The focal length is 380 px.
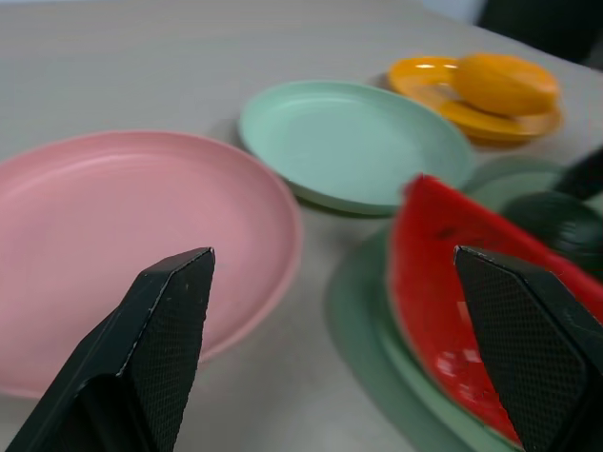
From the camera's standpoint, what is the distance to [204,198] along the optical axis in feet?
0.829

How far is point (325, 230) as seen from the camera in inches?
9.82

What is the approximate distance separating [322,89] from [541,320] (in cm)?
34.8

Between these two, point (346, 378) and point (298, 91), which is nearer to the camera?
point (346, 378)

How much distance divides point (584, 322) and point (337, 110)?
333 mm

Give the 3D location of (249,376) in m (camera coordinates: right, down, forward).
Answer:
(-0.024, 0.070, 0.175)

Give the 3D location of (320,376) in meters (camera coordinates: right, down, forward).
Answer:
(0.009, 0.072, 0.180)

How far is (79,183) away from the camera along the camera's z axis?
0.249 metres

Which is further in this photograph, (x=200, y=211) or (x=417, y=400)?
(x=200, y=211)

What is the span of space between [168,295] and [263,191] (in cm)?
18.4

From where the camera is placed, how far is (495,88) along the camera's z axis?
1.288ft

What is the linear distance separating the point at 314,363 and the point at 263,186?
0.121 m

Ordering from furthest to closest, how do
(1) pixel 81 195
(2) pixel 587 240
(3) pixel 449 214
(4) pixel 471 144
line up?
1. (4) pixel 471 144
2. (1) pixel 81 195
3. (2) pixel 587 240
4. (3) pixel 449 214

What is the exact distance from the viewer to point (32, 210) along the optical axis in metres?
0.227

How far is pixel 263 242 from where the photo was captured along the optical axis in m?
0.226

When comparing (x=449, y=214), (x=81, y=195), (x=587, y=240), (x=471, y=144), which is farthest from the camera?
(x=471, y=144)

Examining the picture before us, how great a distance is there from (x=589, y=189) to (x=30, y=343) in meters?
0.325

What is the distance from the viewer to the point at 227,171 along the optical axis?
0.268m

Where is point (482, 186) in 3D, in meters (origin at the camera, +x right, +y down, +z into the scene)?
(0.149, -0.032, 0.307)

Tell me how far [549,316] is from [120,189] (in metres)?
0.251

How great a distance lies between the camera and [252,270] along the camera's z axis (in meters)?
0.210

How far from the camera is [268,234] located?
9.05 inches

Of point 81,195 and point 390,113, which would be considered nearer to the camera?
point 81,195
